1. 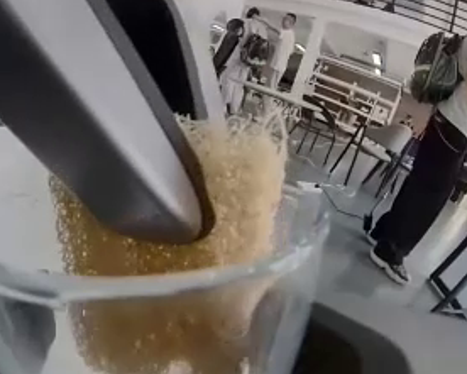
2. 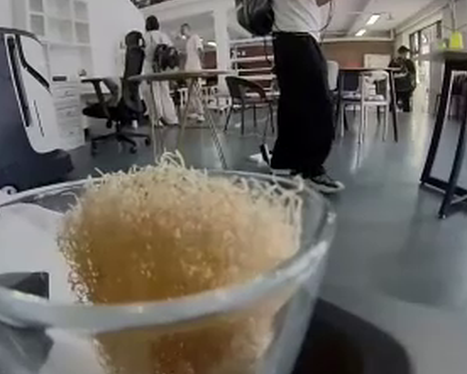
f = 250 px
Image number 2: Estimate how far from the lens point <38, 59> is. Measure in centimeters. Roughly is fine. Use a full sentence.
The photo places point <38, 59> at a depth of 114 centimeters.
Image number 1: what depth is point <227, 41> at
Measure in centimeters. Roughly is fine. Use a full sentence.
Point <227, 41> is at a depth of 218 centimeters.
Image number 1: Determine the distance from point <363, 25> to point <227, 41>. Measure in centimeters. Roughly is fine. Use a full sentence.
In the real scene, point <363, 25> and point <227, 41> are separated by 413 centimeters, point to point.
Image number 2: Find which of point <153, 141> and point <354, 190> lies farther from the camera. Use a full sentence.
Checking point <153, 141> against point <354, 190>, the farther from the camera turns out to be point <153, 141>.
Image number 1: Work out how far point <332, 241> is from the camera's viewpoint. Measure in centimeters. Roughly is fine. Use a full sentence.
The photo places point <332, 241> at a depth of 161 centimeters.
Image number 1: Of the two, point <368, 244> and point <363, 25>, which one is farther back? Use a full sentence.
Out of point <368, 244> and point <363, 25>, the one further from the camera is point <363, 25>.
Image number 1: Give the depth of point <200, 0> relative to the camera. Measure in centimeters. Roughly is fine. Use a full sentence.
Relative to the camera, point <200, 0> sits at a depth of 309 centimeters.
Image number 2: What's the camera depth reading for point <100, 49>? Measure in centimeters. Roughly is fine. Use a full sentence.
Looking through the camera, point <100, 49> is about 295 centimeters away.
